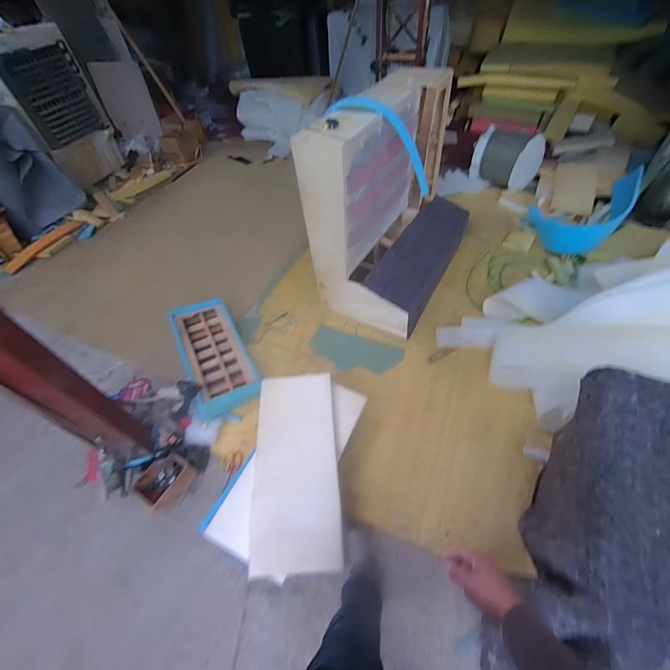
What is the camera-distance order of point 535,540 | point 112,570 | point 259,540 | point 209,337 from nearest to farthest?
point 535,540 < point 259,540 < point 112,570 < point 209,337

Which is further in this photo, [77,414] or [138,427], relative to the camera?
[138,427]

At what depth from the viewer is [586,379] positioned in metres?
1.003

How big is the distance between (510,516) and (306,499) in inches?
32.08

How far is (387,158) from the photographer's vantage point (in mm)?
1640

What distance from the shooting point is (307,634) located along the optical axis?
112.7 cm

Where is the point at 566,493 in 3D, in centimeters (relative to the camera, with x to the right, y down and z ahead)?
(68.1, 46.5, 94.7)

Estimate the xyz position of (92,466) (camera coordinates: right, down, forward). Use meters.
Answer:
(-1.115, 0.605, 1.483)

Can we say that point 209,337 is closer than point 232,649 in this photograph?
No

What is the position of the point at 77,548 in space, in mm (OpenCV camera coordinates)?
(-1084, 896, 1356)

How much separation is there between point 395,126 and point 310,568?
6.306ft

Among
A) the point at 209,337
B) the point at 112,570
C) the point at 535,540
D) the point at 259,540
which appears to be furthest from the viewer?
the point at 209,337

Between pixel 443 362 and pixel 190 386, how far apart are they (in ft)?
4.280

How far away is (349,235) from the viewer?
62.81 inches

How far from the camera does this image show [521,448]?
141.3 cm

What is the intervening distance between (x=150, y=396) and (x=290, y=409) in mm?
866

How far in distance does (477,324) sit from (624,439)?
1111 mm

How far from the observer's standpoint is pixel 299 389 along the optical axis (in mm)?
1505

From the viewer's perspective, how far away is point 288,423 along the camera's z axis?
4.657 feet

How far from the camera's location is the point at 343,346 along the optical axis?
195.4 centimetres

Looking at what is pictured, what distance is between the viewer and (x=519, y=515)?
4.164 ft

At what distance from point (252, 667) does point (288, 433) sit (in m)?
0.758

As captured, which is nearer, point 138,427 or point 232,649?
point 232,649
